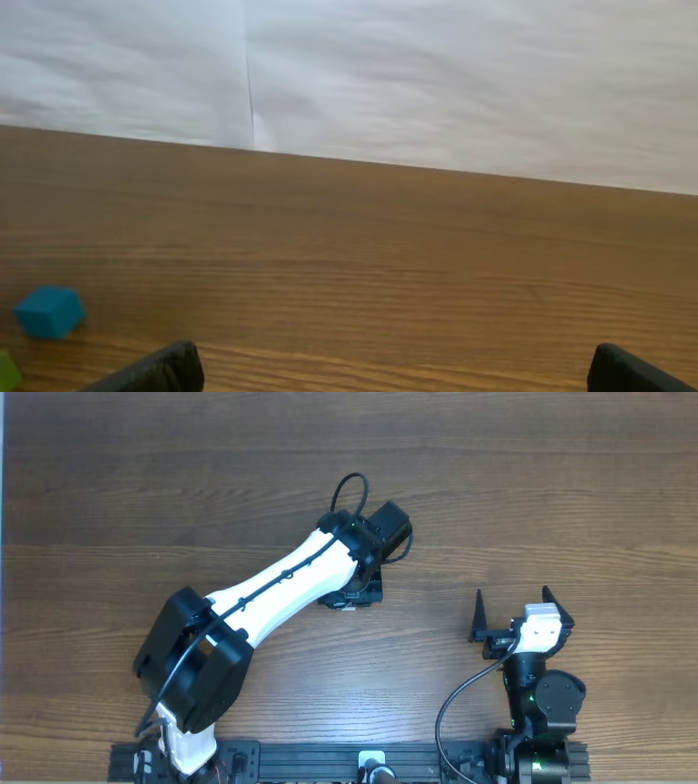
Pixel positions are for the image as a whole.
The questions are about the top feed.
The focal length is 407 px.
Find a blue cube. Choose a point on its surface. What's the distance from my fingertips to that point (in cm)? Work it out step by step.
Where the fingertips would meet: at (395, 351), depth ≈ 9.9 cm
Blue cube: at (50, 311), depth ≈ 29.1 cm
Forward = object depth − fingertip depth = 29.1 − 9.9 = 19.2 cm
Right of the fingertips ≈ -24.9 cm
Down from the fingertips ≈ 3.0 cm
Straight-line distance = √(forward² + right² + down²) = √(19.2² + (-24.9)² + 3.0²) = 31.6 cm
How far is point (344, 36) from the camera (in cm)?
54.5
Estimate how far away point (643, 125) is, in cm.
59.4
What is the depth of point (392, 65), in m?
0.56
